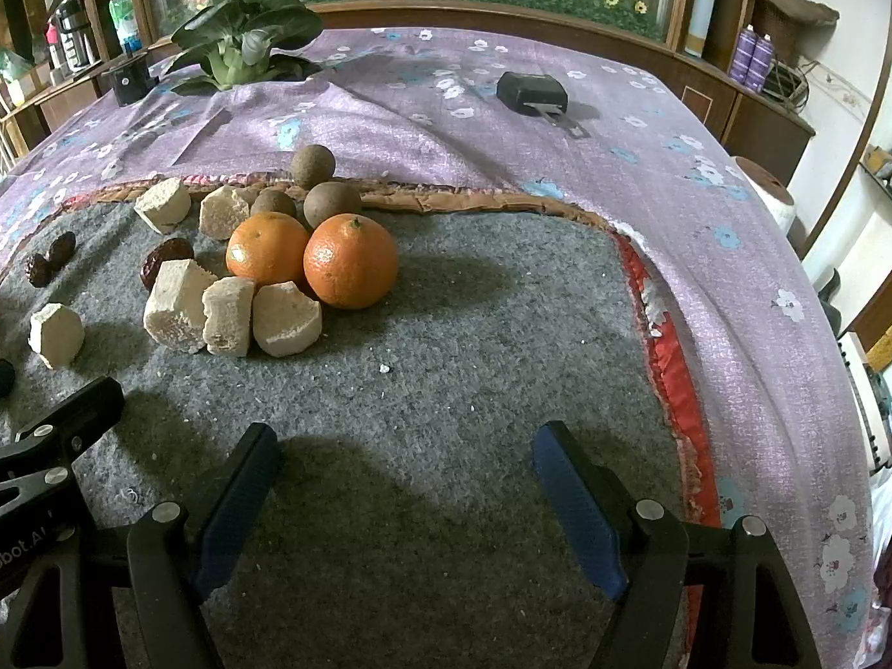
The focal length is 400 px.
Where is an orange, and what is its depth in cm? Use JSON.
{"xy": [351, 254], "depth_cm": 13.0}
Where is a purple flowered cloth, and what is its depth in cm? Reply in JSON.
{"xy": [405, 104], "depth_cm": 28.3}
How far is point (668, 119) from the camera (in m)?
0.29
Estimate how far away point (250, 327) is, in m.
0.13
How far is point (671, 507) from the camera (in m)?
0.10
